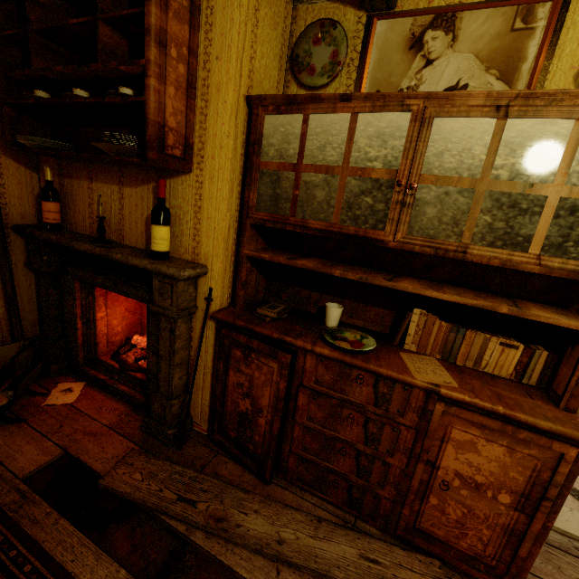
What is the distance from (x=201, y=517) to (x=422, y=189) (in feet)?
6.48

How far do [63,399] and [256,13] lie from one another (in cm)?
287

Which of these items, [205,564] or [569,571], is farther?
[569,571]

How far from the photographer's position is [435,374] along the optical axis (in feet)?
4.67

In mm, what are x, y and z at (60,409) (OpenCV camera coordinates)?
(-1685, 881, 2127)

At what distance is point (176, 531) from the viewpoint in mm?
1472

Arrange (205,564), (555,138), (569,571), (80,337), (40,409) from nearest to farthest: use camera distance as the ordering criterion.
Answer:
1. (555,138)
2. (205,564)
3. (569,571)
4. (40,409)
5. (80,337)

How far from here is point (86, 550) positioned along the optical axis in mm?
1338

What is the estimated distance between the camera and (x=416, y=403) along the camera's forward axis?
4.59ft

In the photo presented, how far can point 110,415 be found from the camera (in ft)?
7.01

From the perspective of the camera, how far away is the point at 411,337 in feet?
5.45

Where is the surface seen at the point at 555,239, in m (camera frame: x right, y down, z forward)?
(1.09, -0.21, 1.18)

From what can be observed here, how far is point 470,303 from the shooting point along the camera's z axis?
1349 mm

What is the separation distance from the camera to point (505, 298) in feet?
4.85

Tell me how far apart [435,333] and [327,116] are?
1.27 meters

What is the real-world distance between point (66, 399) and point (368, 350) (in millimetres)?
2301

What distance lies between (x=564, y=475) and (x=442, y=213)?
47.3 inches

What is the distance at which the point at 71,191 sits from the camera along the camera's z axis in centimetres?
221

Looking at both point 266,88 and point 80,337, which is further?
point 80,337

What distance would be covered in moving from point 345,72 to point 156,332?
210cm

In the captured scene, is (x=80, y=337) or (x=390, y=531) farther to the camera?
(x=80, y=337)

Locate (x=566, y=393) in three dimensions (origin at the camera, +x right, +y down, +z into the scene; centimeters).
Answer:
(121, 46, 127)

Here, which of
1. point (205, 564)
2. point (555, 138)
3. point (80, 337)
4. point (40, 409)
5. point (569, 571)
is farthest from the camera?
point (80, 337)
